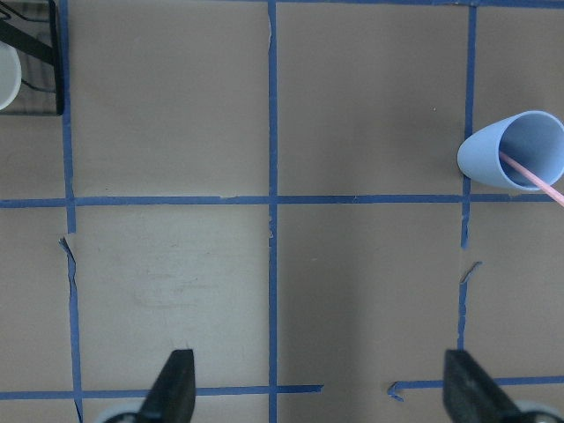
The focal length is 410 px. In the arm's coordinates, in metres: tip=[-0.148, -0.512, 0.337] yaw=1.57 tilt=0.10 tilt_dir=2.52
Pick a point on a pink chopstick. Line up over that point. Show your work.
Pink chopstick: pixel (520, 167)
Going straight down, the gripper lands at: (280, 252)
Gap right in the image ≈ 0.257 m
Gap up in the image ≈ 0.093 m
Image right, in the arm's axes = (cos(yaw), sin(yaw)) = (cos(1.57), sin(1.57)) = (0.001, 1.000)
Image up, in the arm's axes = (-sin(yaw), cos(yaw)) = (-1.000, 0.001)
Move = gap right * image right + gap up * image up = 0.257 * (0.001, 1.000) + 0.093 * (-1.000, 0.001) = (-0.093, 0.257) m
Target = tip + move = (-0.148, -0.512) + (-0.093, 0.257) = (-0.241, -0.255) m
Length of the move = sqrt((-0.093)^2 + 0.257^2) = 0.273 m
Lined up to begin with (within 0.02 m)? 0.273 >= 0.02, so no
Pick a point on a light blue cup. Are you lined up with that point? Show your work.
Light blue cup: pixel (530, 137)
Going straight down, the gripper lands at: (280, 252)
Gap right in the image ≈ 0.276 m
Gap up in the image ≈ 0.128 m
Image right, in the arm's axes = (cos(yaw), sin(yaw)) = (cos(1.57), sin(1.57)) = (0.001, 1.000)
Image up, in the arm's axes = (-sin(yaw), cos(yaw)) = (-1.000, 0.001)
Move = gap right * image right + gap up * image up = 0.276 * (0.001, 1.000) + 0.128 * (-1.000, 0.001) = (-0.128, 0.276) m
Target = tip + move = (-0.148, -0.512) + (-0.128, 0.276) = (-0.276, -0.236) m
Length of the move = sqrt((-0.128)^2 + 0.276^2) = 0.304 m
Lined up (within 0.02 m)? 0.304 >= 0.02, so no
